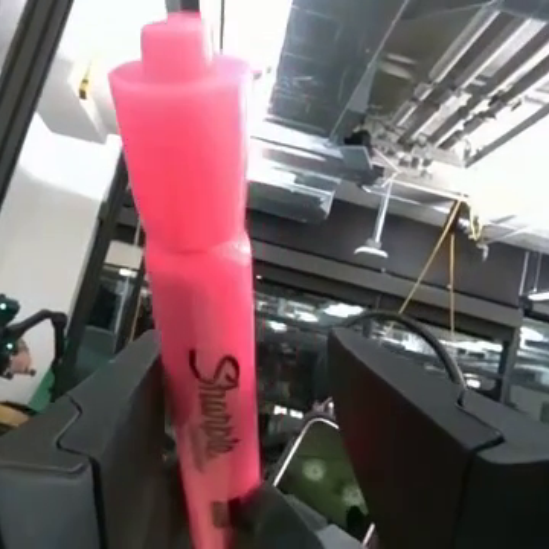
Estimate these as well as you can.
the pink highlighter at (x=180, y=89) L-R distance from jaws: 1.4 centimetres to the left
